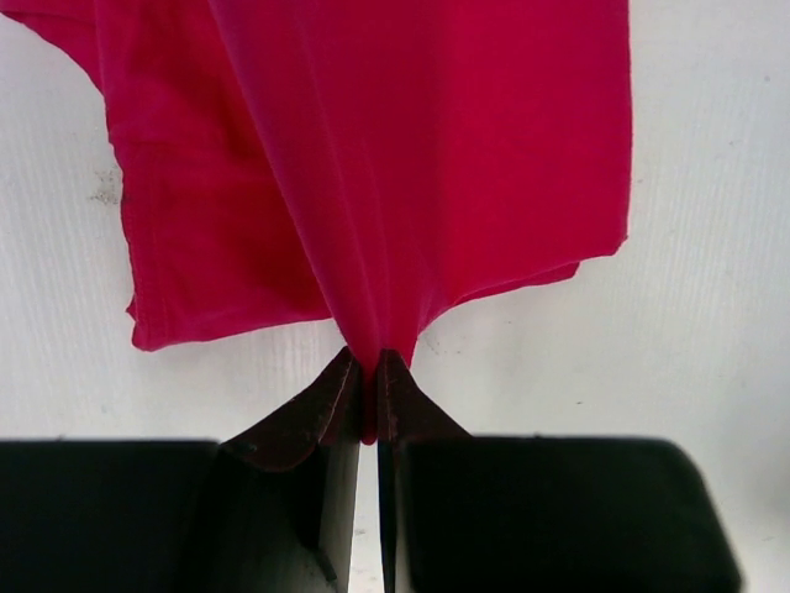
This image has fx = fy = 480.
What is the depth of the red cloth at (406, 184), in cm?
22.4
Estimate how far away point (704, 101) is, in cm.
24.8
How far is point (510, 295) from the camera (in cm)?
26.2
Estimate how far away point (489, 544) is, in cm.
3.3
